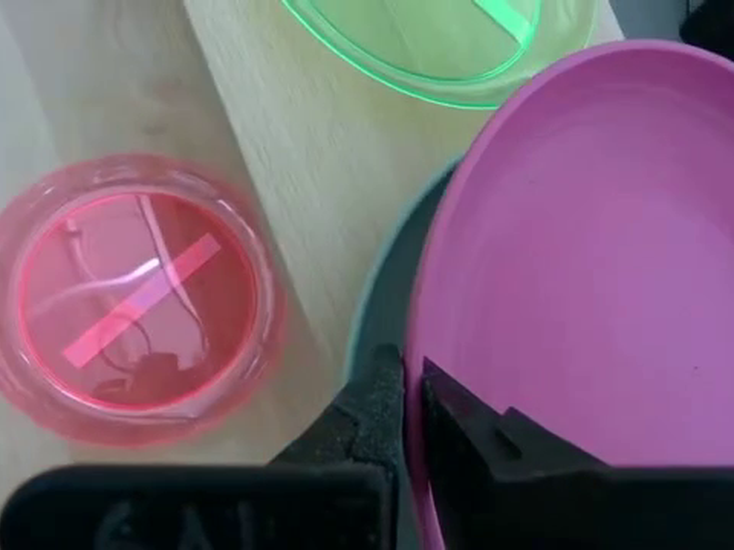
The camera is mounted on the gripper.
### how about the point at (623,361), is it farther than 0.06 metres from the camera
Yes

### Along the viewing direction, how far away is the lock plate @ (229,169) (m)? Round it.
No lock plate in this image

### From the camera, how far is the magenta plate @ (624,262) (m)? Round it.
~0.15 metres

